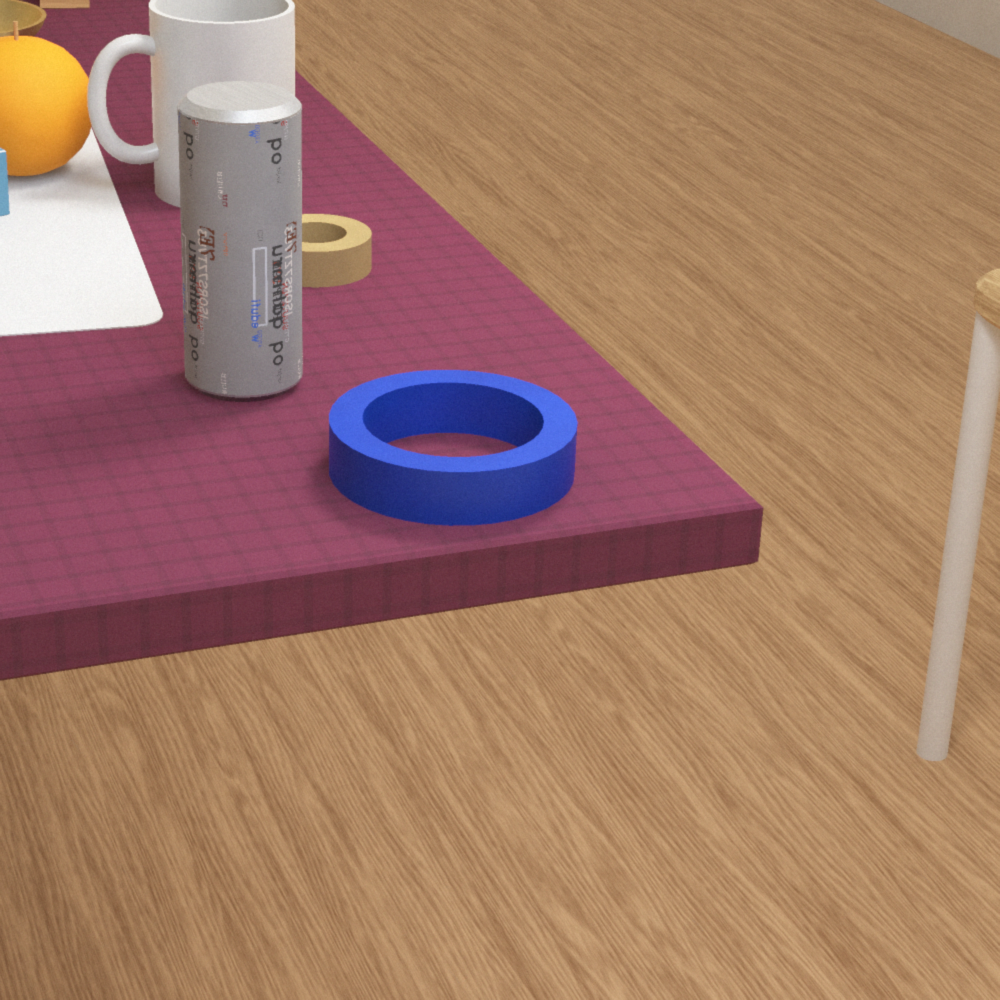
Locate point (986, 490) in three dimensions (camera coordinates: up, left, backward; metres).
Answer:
(0.011, -0.552, -2.597)

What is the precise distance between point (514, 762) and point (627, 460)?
1.10 m

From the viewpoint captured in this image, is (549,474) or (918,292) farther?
(918,292)

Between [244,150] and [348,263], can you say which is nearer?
[244,150]

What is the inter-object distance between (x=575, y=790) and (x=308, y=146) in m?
0.82

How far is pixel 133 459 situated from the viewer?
3.173 ft

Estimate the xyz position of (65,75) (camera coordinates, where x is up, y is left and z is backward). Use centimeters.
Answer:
(23.4, 23.9, -126.1)

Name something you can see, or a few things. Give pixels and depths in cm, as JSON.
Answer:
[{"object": "can", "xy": [241, 239], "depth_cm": 98.6}]

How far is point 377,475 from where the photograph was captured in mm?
922

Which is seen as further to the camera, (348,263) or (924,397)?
(924,397)

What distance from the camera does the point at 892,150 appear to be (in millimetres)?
3743

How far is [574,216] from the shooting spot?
3.39 m

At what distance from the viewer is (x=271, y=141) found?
3.189 feet

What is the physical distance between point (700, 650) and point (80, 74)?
44.51 inches

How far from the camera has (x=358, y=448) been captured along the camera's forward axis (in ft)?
3.04

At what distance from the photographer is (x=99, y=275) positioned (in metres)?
1.16

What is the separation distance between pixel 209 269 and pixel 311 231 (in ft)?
0.65

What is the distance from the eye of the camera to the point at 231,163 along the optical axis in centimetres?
97.1
